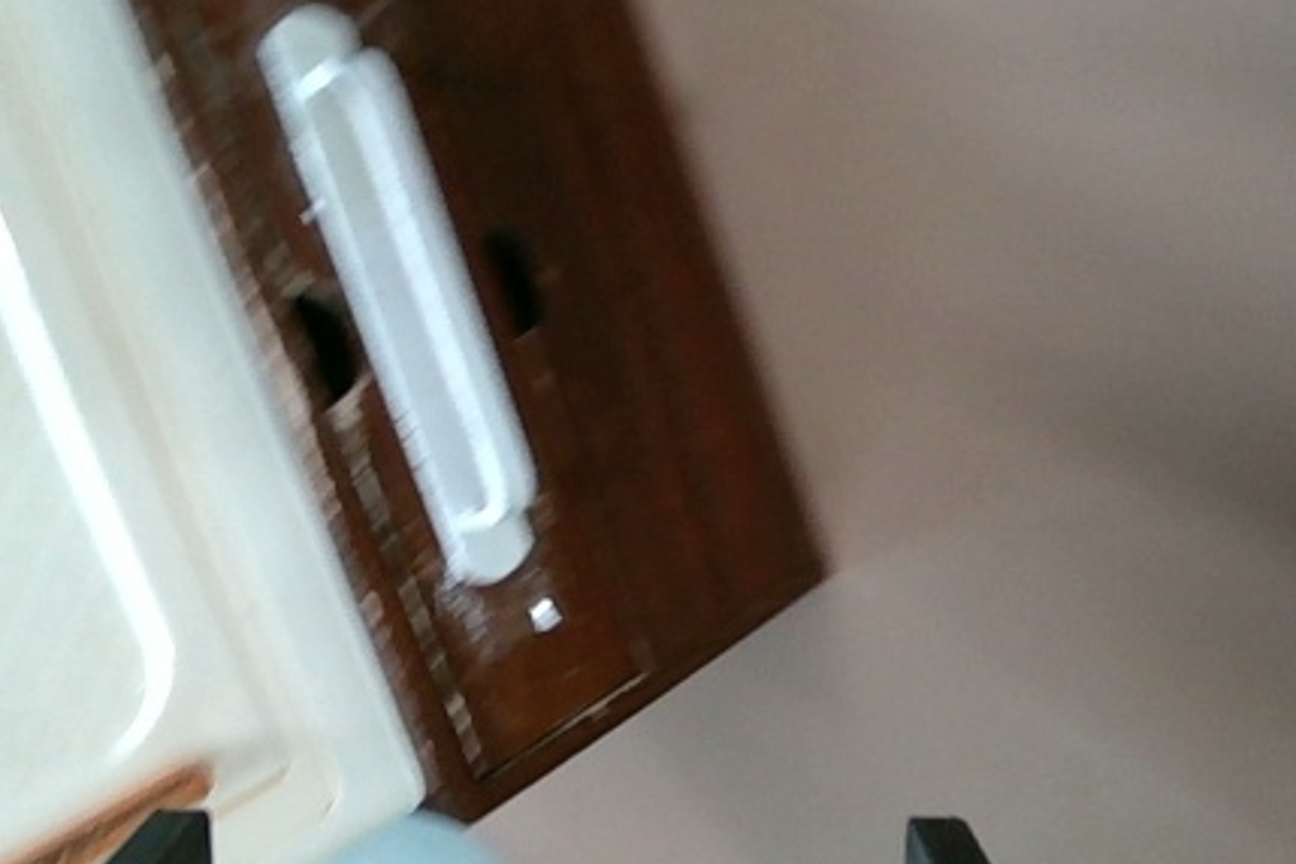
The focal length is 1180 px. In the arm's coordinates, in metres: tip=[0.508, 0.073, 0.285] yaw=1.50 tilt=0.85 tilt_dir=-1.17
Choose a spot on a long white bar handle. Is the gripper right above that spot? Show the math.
Long white bar handle: pixel (403, 333)
Spot straight below the gripper: (1294, 221)
Gap right in the image ≈ -0.229 m
Gap up in the image ≈ -0.059 m
Image right, in the arm's axes = (cos(yaw), sin(yaw)) = (cos(1.50), sin(1.50)) = (0.071, 0.997)
Image up, in the arm's axes = (-sin(yaw), cos(yaw)) = (-0.997, 0.071)
Move = gap right × image right + gap up × image up = -0.229 × (0.071, 0.997) + (-0.059) × (-0.997, 0.071) = (0.043, -0.233) m
New position = tip + move = (0.508, 0.073) + (0.043, -0.233) = (0.551, -0.160) m
Length of the move = √(0.043² + (-0.233)²) = 0.237 m
Lined up (within 0.02 m)? 0.237 ≥ 0.02, so no
